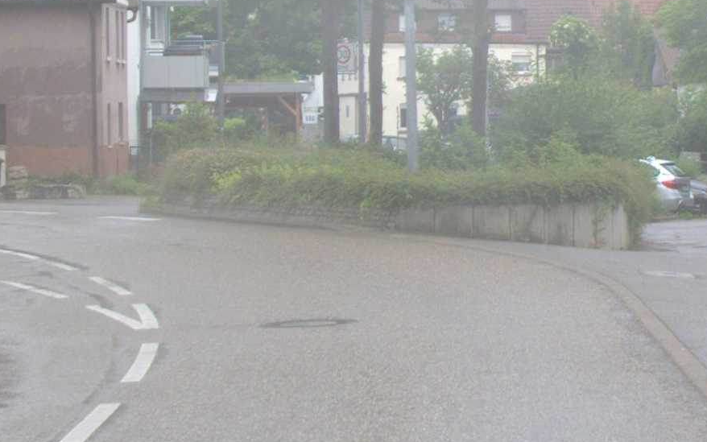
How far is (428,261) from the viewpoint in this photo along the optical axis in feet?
95.7

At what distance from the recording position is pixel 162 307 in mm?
23901

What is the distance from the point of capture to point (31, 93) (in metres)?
72.3

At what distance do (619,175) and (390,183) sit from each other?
3.07 meters

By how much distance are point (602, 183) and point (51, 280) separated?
10663mm

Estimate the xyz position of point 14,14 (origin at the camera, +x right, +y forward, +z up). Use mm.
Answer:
(-8832, 72174, 5359)

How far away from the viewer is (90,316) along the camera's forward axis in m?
23.1

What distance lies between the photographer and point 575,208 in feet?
119

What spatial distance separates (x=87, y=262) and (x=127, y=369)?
42.0 ft

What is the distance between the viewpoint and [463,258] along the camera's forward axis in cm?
2978

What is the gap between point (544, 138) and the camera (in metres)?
39.9

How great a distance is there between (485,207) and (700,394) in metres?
20.3

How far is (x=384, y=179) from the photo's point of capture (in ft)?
122

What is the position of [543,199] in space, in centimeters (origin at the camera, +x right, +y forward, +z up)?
(248, 3588, 28)

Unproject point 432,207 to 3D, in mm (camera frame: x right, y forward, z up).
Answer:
(1031, 35710, 178)

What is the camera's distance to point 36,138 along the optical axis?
72.3 m
